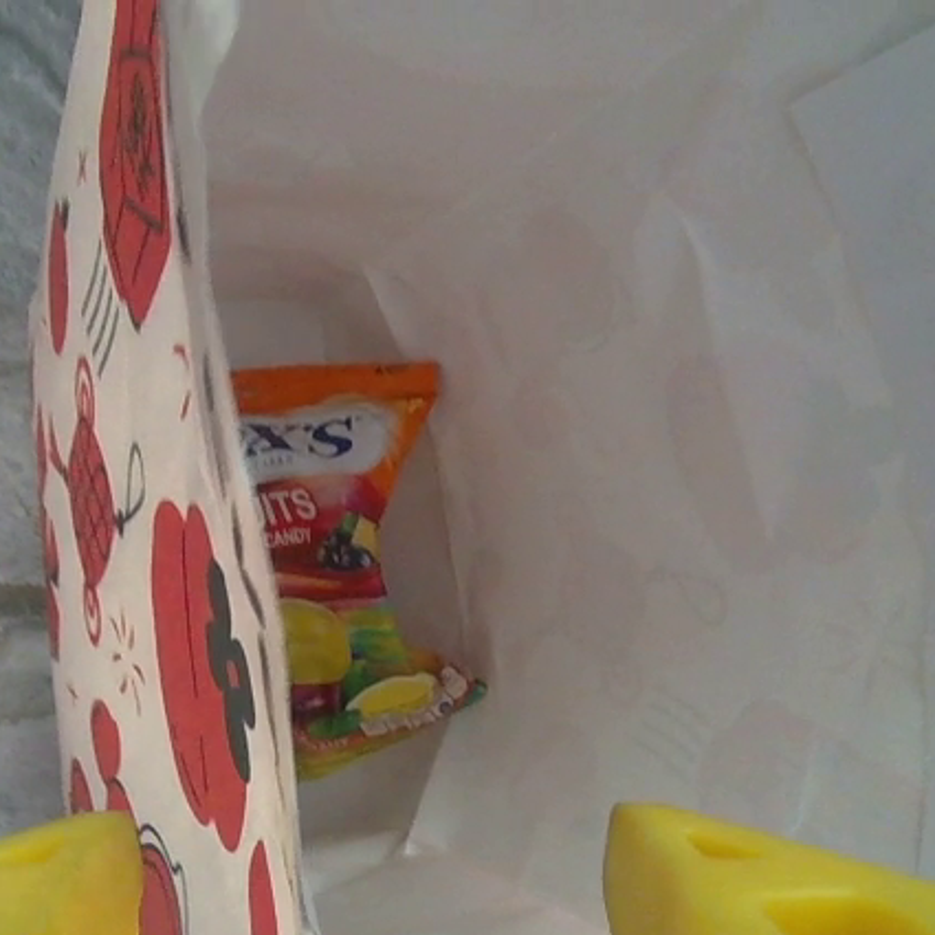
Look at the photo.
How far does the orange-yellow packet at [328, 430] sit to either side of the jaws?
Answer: 13 mm left
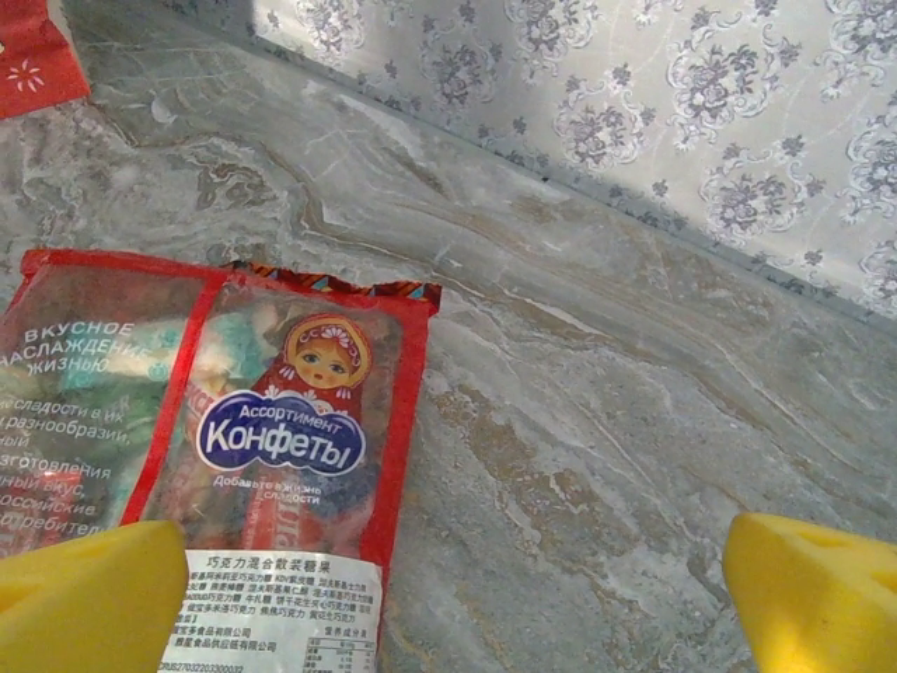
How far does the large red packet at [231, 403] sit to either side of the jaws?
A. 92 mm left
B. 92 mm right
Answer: A.
